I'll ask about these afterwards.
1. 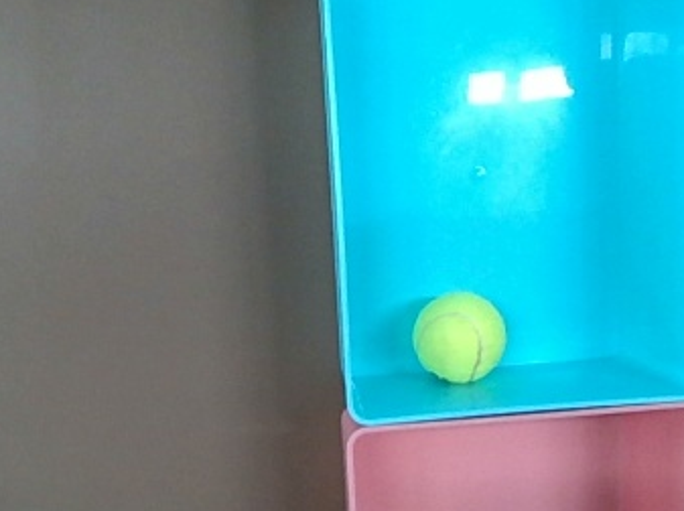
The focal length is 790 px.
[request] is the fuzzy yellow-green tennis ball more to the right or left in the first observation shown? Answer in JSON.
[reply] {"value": "right"}
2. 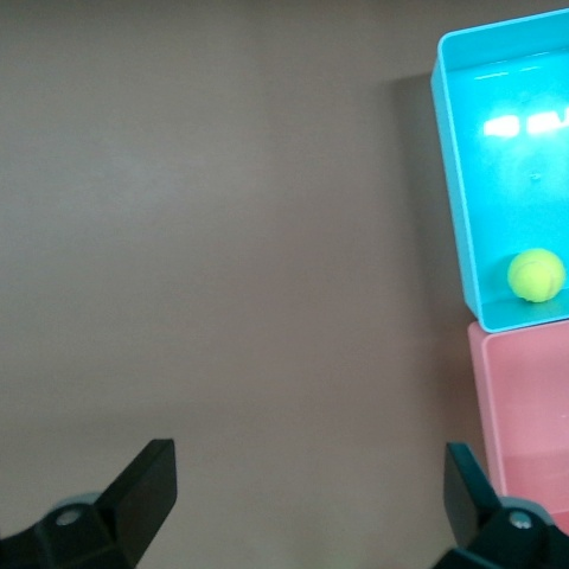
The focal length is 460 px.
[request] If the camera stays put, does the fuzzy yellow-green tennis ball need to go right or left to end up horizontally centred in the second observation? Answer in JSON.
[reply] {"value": "left"}
